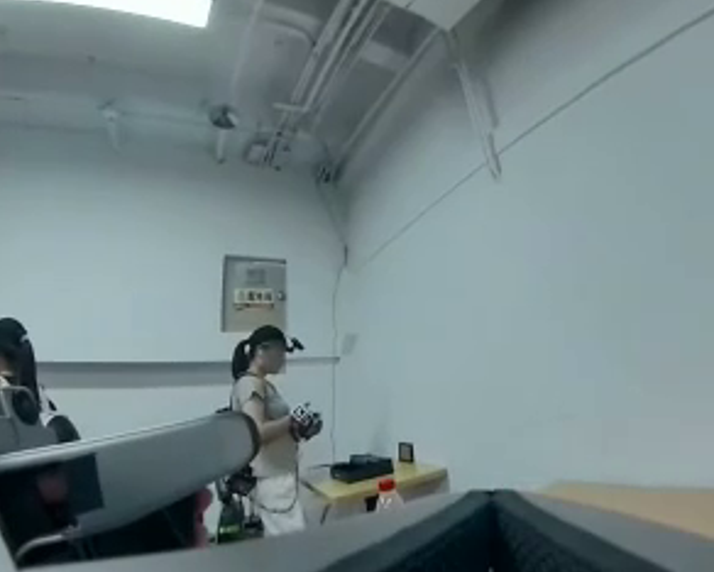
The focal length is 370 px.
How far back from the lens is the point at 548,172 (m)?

approximately 1.27 m

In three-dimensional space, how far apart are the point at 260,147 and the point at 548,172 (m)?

approximately 2.36 m

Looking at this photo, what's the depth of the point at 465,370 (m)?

approximately 1.66 m

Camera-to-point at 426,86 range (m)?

approximately 2.22 m

